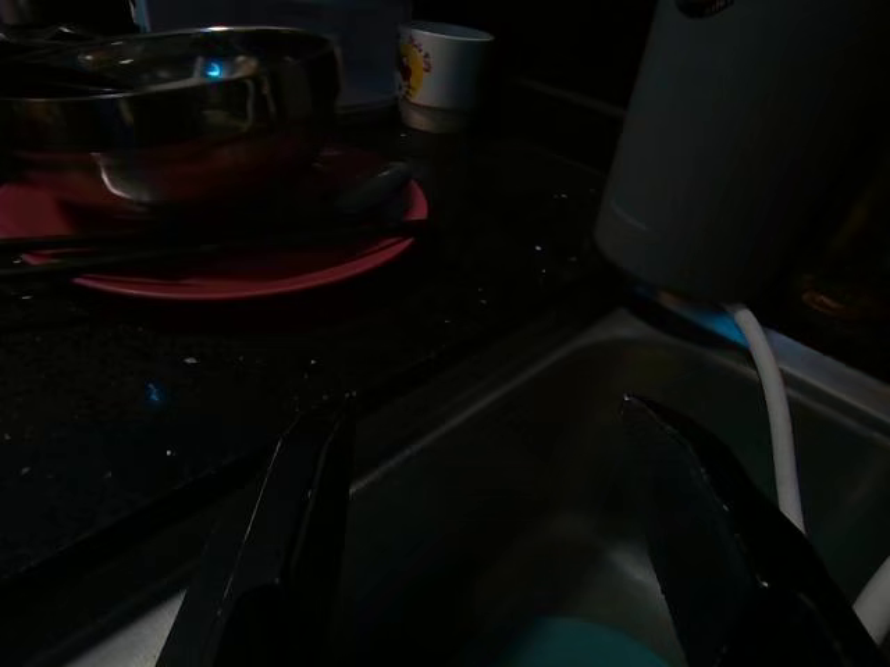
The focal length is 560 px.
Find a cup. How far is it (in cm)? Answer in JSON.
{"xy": [440, 54], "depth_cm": 47.7}
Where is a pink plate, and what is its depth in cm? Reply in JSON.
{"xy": [29, 211], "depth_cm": 27.8}
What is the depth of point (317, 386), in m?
0.226
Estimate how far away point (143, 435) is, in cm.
19.2
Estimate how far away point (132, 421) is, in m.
0.197
